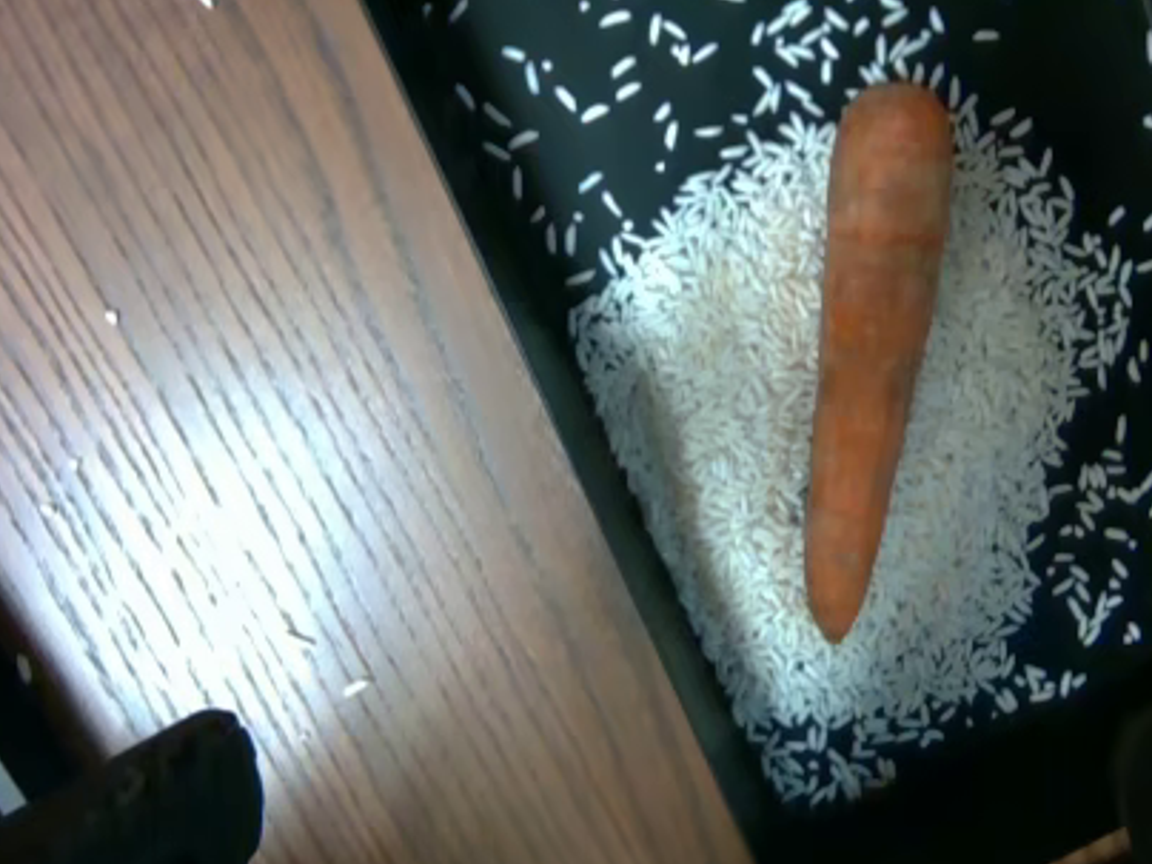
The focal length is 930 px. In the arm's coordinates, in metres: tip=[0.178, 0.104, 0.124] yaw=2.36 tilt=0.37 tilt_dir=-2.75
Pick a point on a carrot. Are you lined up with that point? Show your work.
Carrot: at (893, 146)
Going straight down, the gripper lands at: (598, 510)
Gap right in the image ≈ 0.063 m
Gap up in the image ≈ 0.083 m
Image right, in the arm's axes = (cos(yaw), sin(yaw)) = (cos(2.36), sin(2.36)) = (-0.710, 0.704)
Image up, in the arm's axes = (-sin(yaw), cos(yaw)) = (-0.704, -0.710)
Move = gap right × image right + gap up × image up = 0.063 × (-0.710, 0.704) + 0.083 × (-0.704, -0.710) = (-0.103, -0.015) m
Goal = tip + move = (0.178, 0.104) + (-0.103, -0.015) = (0.075, 0.089) m
Length of the move = √((-0.103)² + (-0.015)²) = 0.104 m
Lined up (within 0.02 m)? 0.104 ≥ 0.02, so no
